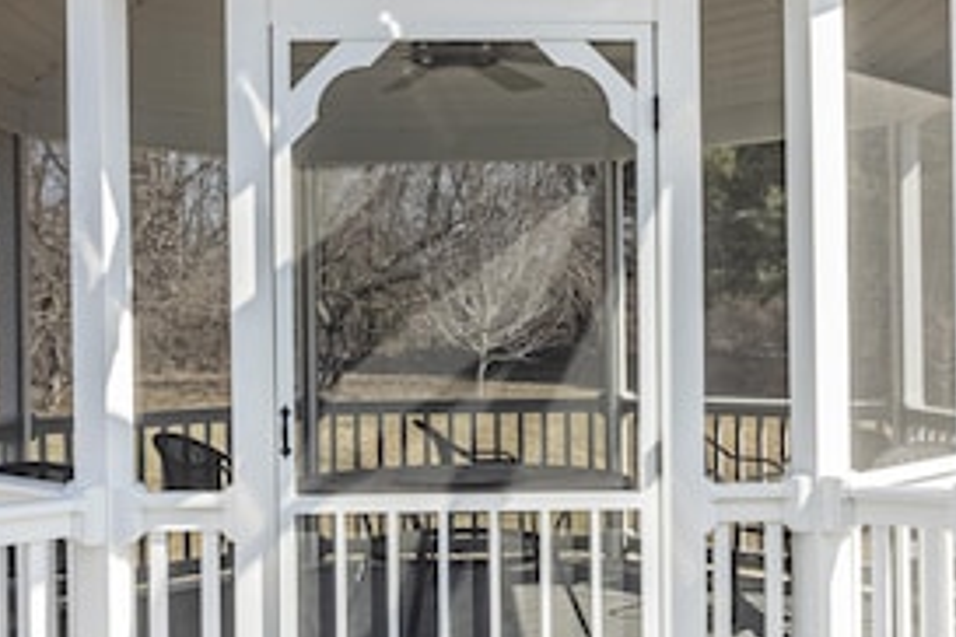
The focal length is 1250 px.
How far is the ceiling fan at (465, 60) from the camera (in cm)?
308.0
